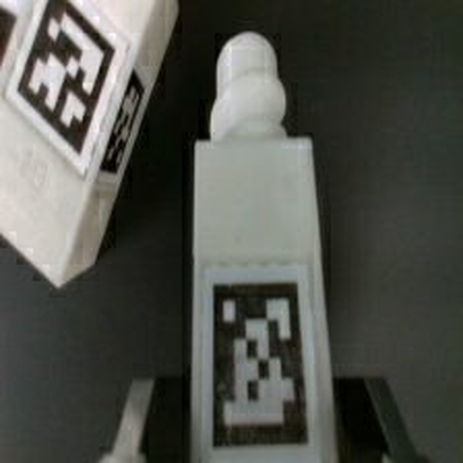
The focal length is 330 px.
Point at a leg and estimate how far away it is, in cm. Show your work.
Position in the image: (253, 269)
Endpoints: (193, 248), (319, 248)
Size in pixels = 319 − 193 = 126 px
Physical size ≈ 2.9 cm
Depth = focal length × physical size / size in pixels = 330 × 2.9 / 126 = 7.6 cm
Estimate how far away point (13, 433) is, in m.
0.120
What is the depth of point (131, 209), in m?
0.123
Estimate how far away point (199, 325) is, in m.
0.071
